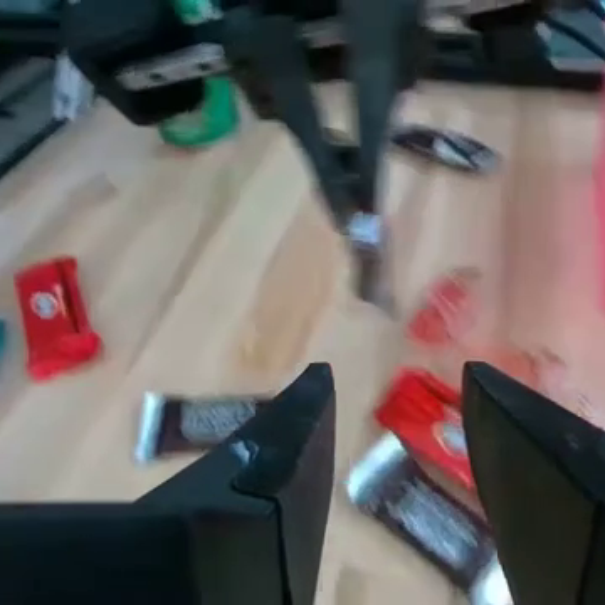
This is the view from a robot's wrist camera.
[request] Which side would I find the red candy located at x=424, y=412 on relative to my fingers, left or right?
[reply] right
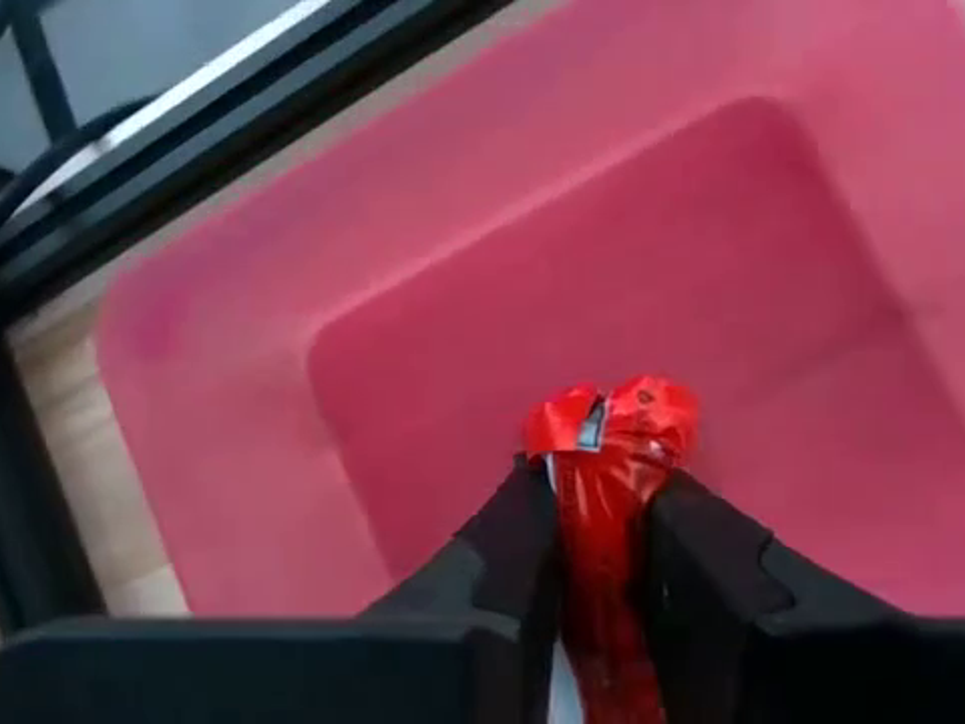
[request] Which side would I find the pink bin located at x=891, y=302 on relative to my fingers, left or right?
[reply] right
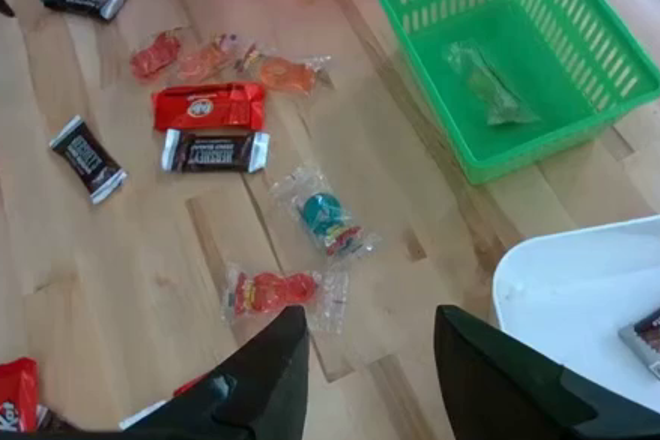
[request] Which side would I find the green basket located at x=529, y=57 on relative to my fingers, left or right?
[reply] right
